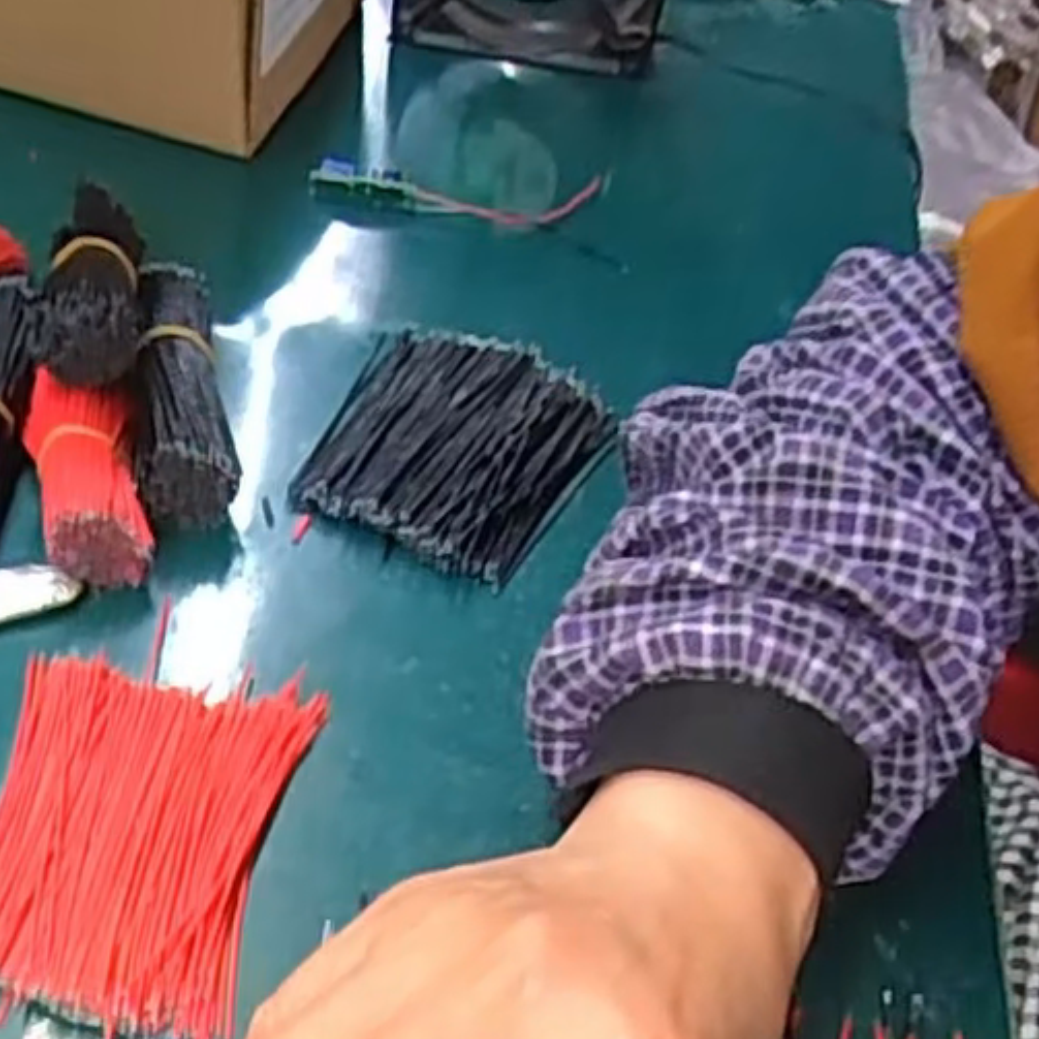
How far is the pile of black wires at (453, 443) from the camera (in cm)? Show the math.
Opposite edges: (525, 347), (394, 549)
Real size ≈ 8.2 cm
Size in the image = √((525 − 394)² + (549 − 347)²) = 241 px
Focal length ≈ 1320 px
Depth = focal length × real size / size in the image = 1320 × 8.2 / 241 = 44.9 cm
